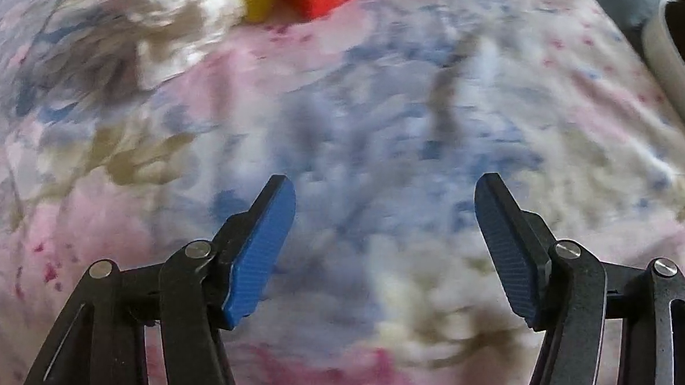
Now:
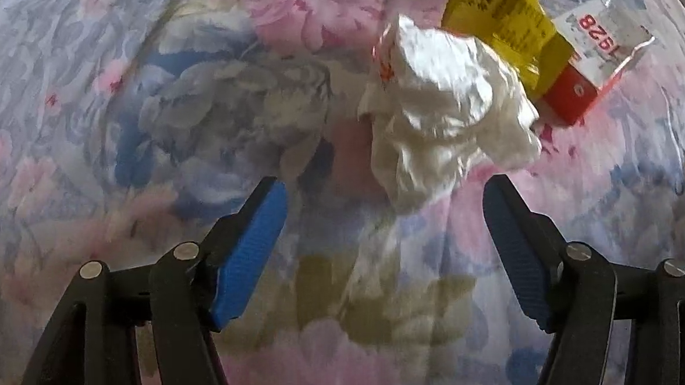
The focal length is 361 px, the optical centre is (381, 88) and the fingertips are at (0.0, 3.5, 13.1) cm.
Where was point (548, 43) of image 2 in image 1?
out of view
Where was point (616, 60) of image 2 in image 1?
out of view
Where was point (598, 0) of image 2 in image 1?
out of view
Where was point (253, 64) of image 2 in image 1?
[97, 26]
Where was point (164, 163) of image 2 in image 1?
[40, 95]
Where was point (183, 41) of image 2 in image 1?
[61, 23]
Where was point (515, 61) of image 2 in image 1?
out of view
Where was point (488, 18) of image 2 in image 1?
out of view
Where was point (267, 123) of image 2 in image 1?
[94, 56]
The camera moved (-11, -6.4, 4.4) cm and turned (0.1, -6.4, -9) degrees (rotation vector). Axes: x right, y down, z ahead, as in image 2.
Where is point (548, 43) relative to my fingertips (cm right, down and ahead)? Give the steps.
In image 1: out of view, so can't triangulate
Depth by eye ~ 14.9 cm
Right of the camera ~ 7.5 cm
Down from the camera ~ -2.0 cm
From the fingertips = (right, down, depth) - fingertips = (7.5, -2.0, 14.9) - (0.0, 3.5, 13.1) = (7.5, -5.5, 1.8) cm
Between the fingers? no
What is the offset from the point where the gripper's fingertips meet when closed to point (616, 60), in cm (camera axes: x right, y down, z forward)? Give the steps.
In image 1: out of view, so can't triangulate
Depth by eye ~ 16.1 cm
Right of the camera ~ 12.4 cm
Down from the camera ~ -1.5 cm
From the fingertips = (right, down, depth) - fingertips = (12.4, -1.5, 16.1) - (0.0, 3.5, 13.1) = (12.4, -5.0, 3.0) cm
Between the fingers? no
